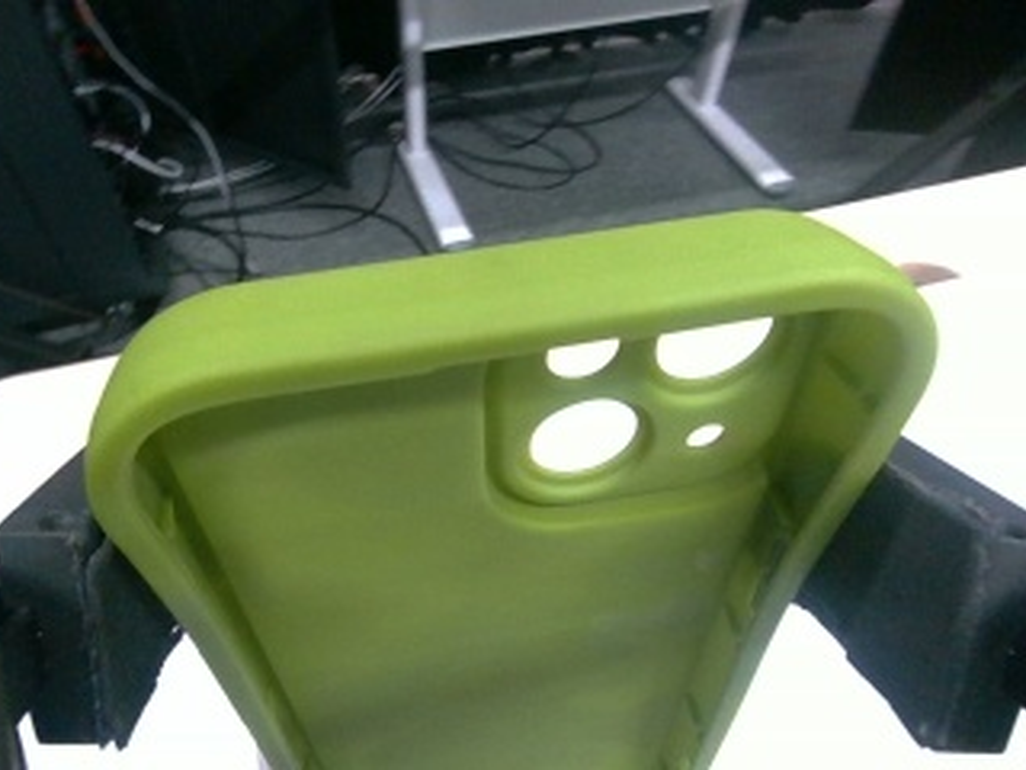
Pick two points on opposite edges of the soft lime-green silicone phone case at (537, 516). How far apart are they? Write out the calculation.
Real size ≈ 7.5 cm
Edge pixels: (143, 573), (880, 467)
Apparent size = sqrt((880 - 143)^2 + (573 - 467)^2) = 745 px
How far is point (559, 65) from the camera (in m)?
1.887
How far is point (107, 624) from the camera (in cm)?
6.9
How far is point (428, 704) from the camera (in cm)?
10.8
